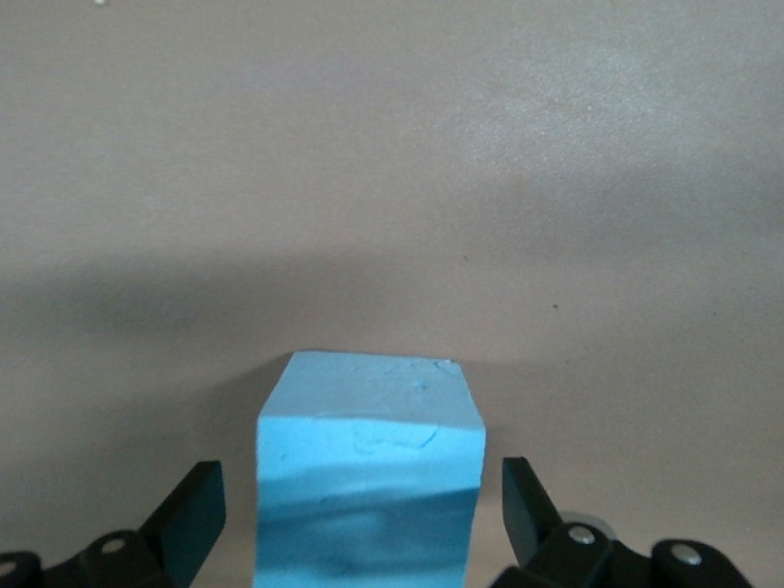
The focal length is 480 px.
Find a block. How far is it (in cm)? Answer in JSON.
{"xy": [371, 440], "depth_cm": 12.4}
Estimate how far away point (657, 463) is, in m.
0.19
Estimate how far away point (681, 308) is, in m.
0.18
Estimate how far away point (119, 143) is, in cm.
16.1
